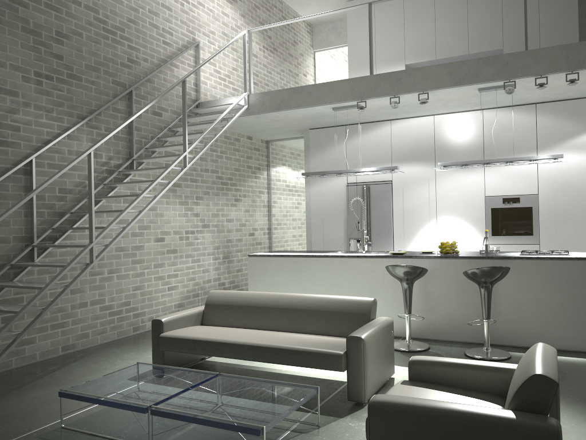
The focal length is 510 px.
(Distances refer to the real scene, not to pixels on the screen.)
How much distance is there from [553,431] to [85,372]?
4211mm

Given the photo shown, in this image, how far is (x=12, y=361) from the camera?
5085mm

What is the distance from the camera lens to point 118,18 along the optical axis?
21.2ft

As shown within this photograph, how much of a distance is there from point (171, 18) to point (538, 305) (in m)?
6.14

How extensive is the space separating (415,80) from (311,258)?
2597mm

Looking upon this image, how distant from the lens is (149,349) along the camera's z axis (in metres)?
5.75

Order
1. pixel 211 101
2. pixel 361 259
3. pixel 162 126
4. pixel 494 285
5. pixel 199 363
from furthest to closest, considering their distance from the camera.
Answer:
pixel 211 101 → pixel 162 126 → pixel 361 259 → pixel 494 285 → pixel 199 363

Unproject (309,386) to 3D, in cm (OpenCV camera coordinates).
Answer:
(12, 115, 351)

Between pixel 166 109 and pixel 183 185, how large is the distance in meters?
1.12

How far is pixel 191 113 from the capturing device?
25.4ft

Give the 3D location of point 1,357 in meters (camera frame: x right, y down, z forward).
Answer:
(-2.32, 1.09, 4.04)

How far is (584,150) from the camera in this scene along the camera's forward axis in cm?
682

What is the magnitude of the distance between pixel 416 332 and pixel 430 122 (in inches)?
133

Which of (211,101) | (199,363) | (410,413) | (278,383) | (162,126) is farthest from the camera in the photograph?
(211,101)

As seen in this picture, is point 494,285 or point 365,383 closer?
point 365,383

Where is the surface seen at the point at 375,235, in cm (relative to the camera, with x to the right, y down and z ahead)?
(132, 24, 811)

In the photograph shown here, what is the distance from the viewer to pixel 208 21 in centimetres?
817

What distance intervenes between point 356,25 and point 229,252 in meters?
5.51

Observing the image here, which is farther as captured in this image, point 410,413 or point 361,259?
point 361,259

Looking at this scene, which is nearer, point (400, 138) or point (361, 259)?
point (361, 259)

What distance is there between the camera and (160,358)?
4.70 meters

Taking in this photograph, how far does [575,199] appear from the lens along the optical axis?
271 inches

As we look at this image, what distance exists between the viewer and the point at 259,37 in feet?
31.6
